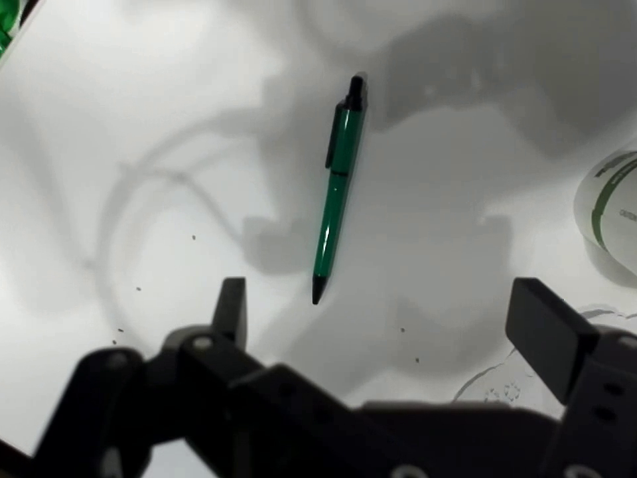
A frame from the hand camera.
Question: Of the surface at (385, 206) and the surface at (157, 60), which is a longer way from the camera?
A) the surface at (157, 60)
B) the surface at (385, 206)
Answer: B) the surface at (385, 206)

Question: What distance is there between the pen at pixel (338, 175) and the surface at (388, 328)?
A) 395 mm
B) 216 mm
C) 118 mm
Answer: C) 118 mm

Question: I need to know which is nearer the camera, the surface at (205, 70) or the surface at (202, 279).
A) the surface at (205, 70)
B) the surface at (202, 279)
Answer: A) the surface at (205, 70)

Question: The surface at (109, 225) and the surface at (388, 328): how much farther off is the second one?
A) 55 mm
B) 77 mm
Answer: A) 55 mm

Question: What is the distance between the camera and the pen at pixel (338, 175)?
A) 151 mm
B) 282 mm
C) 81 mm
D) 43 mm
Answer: B) 282 mm

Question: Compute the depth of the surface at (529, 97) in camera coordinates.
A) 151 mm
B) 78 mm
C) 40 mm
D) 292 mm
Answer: D) 292 mm

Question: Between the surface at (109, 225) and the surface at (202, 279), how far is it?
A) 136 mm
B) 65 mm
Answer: B) 65 mm

